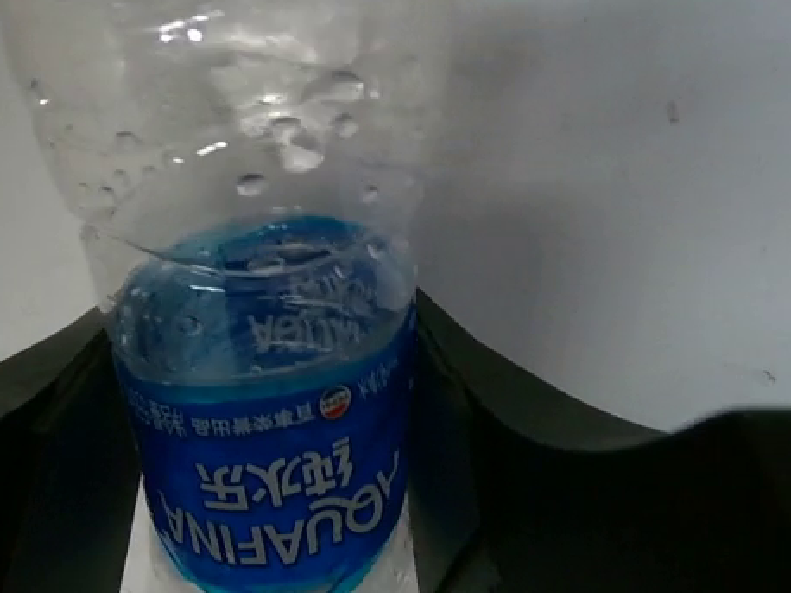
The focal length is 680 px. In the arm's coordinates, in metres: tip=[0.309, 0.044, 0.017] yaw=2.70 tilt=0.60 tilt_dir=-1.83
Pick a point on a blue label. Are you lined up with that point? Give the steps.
Blue label: at (275, 493)
Going straight down, the gripper lands at: (279, 294)
Offset right in the image ≈ 0.009 m
Offset up in the image ≈ -0.007 m
Image right, in the arm's axes = (cos(yaw), sin(yaw)) = (cos(2.70), sin(2.70)) = (-0.904, 0.427)
Image up, in the arm's axes = (-sin(yaw), cos(yaw)) = (-0.427, -0.904)
Move = offset right * image right + offset up * image up = 0.009 * (-0.904, 0.427) + (-0.007) * (-0.427, -0.904) = (-0.005, 0.010) m
Goal = tip + move = (0.309, 0.044) + (-0.005, 0.010) = (0.304, 0.054) m
Distance to move = sqrt((-0.005)^2 + 0.010^2) = 0.011 m
Lined up (within 0.02 m)? 0.011 < 0.02, so yes
